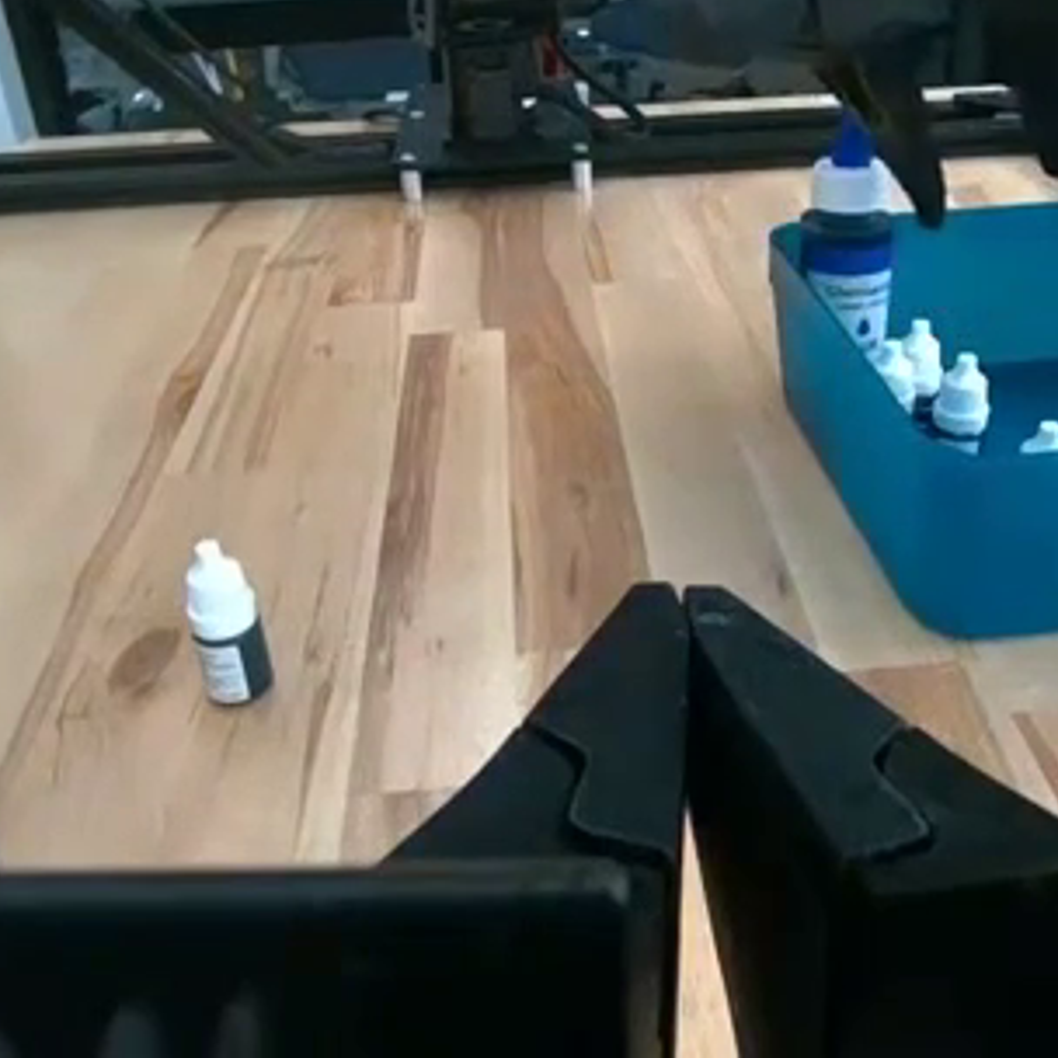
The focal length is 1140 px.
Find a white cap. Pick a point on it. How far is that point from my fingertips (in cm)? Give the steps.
Where the fingertips would meet: at (688, 630), depth ~ 10.9 cm
White cap: at (220, 593), depth ~ 30.3 cm
Ahead = object depth - fingertip depth = 30.3 - 10.9 = 19.4 cm
Right of the fingertips ~ -10.6 cm
Down from the fingertips ~ 2.3 cm
Total distance = sqrt(ahead**2 + right**2 + down**2) = sqrt(19.4**2 + (-10.6)**2 + 2.3**2) = 22.2 cm
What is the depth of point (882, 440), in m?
0.331
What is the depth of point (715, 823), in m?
0.086
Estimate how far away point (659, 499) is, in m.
0.399
